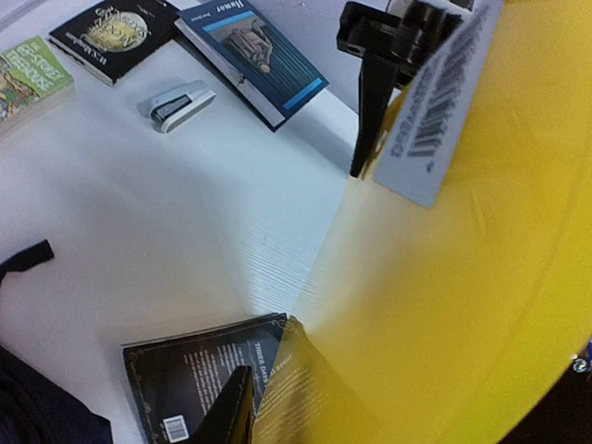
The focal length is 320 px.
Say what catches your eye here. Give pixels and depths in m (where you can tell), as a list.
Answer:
- green book (32, 79): 0.295 m
- folder (462, 277)
- gold emblem (116, 32): 0.390 m
- stapler (176, 102): 0.411 m

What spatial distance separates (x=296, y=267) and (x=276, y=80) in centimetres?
31.2

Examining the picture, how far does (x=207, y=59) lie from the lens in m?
0.491

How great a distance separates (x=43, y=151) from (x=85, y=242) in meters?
0.134

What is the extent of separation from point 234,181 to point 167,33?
0.288m

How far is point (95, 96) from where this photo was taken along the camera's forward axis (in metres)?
0.367

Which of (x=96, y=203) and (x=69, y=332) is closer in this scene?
(x=69, y=332)

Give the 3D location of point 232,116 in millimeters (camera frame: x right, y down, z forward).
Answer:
(-89, -160, 482)

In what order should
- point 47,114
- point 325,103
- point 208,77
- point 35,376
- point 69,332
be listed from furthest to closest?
point 325,103 → point 208,77 → point 47,114 → point 69,332 → point 35,376

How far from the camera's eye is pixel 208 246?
1.297ft

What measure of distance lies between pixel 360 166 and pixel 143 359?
296 millimetres

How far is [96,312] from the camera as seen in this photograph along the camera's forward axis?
296 millimetres

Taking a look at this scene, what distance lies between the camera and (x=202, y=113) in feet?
1.487

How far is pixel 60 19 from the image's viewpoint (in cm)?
35.9

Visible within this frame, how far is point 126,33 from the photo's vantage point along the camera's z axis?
399mm

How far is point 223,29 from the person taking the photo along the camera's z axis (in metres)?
0.476

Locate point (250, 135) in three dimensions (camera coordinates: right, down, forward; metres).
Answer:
(-0.060, -0.128, 0.488)

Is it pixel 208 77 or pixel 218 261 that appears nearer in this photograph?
pixel 218 261
